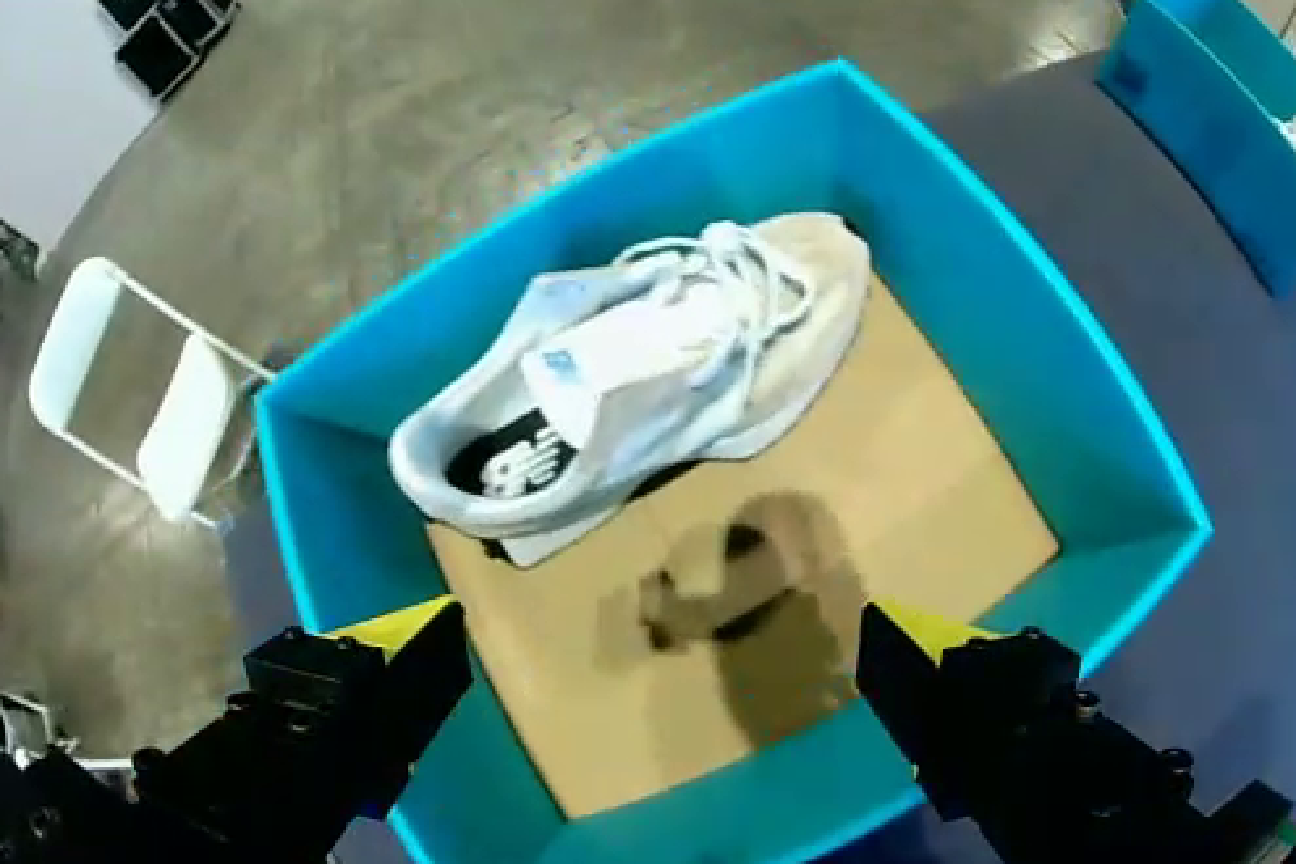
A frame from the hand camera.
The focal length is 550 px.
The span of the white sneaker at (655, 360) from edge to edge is 104 millimeters.
